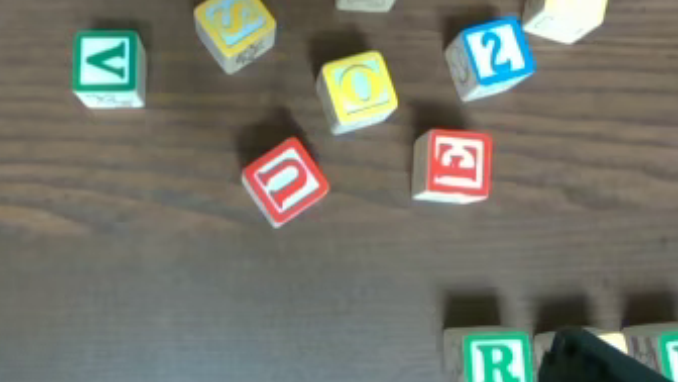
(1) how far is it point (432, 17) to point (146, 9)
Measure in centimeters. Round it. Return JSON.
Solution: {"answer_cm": 15}
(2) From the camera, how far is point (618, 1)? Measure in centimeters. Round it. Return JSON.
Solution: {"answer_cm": 37}
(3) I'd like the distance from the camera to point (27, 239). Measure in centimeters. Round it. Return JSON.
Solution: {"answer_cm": 31}
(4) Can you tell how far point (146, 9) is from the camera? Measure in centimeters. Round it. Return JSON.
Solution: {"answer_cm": 33}
